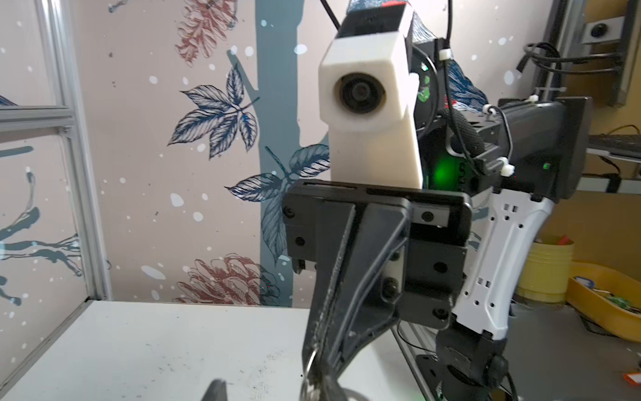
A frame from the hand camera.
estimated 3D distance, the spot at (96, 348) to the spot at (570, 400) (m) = 0.861
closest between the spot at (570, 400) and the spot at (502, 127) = spot at (502, 127)
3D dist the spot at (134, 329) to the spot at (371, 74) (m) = 0.704
